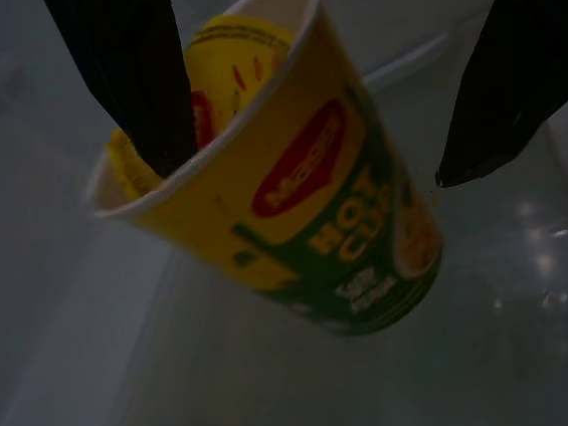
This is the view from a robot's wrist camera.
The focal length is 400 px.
### Range to the spot at pixel [143, 137]? In metres, please.
0.081 m

### From this vantage point, how far off is the spot at pixel [89, 49]? In metres, please.
0.067 m

### Looking at this photo, what's the depth of the spot at pixel [215, 142]? In metres, please.
0.083 m

### Hey, which is nearer the camera, the spot at pixel [417, 281] or the spot at pixel [145, 137]?
The spot at pixel [145, 137]

### How much distance lies between the spot at pixel [145, 137] and the spot at pixel [215, 142], point to point? In metres, please.
0.014 m

